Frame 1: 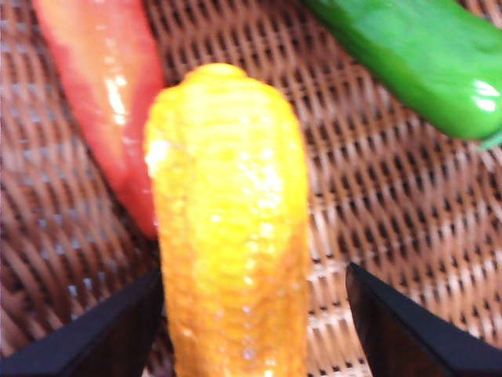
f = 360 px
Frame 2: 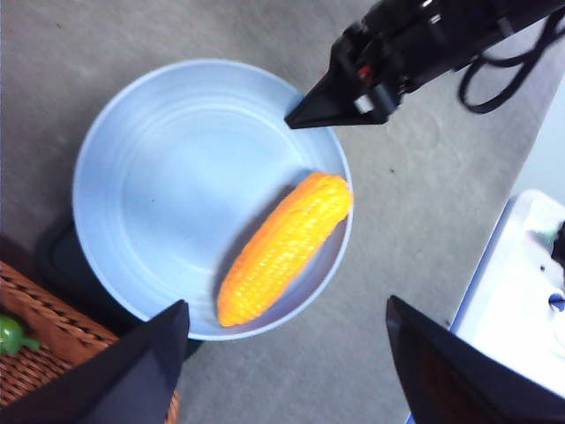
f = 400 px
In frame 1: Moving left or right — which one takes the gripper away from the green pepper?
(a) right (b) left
(b) left
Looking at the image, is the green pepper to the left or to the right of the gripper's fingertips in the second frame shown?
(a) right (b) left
(b) left
